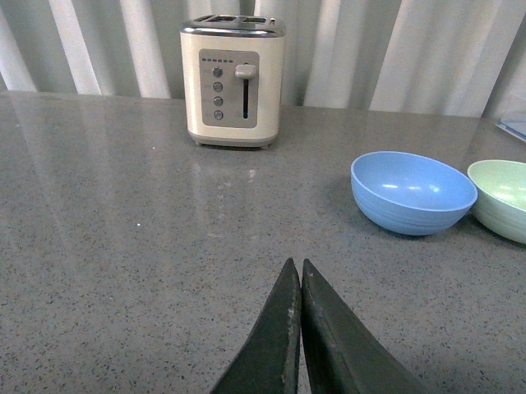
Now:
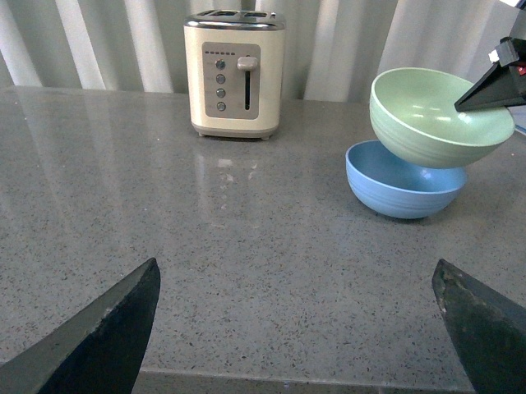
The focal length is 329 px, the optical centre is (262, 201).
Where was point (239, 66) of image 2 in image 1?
[237, 74]
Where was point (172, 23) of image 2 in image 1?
[169, 27]
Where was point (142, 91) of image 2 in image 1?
[138, 97]
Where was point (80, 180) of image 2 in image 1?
[72, 191]
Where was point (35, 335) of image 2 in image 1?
[15, 367]
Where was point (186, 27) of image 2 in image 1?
[182, 33]
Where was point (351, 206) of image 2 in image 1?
[353, 221]
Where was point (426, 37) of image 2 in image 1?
[429, 43]
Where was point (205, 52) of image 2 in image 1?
[202, 59]
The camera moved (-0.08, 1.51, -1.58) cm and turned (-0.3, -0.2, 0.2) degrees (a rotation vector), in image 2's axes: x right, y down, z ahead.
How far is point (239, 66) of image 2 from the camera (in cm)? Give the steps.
Same point in image 1: (237, 74)
Lens distortion: small
With the camera's turn undone = (237, 74) rotated by (0.3, 0.2, -0.2) degrees = (238, 72)
Parallax in y = 72 - 66 = 6 px, too small to triangulate
Depth ≈ 46.5 cm
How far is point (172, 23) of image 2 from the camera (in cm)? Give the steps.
Same point in image 1: (169, 27)
Lens distortion: small
With the camera's turn undone = (169, 27) rotated by (0.3, 0.2, -0.2) degrees = (169, 25)
Parallax in x = 169 - 172 = -3 px, too small to triangulate
Depth ≈ 72.0 cm
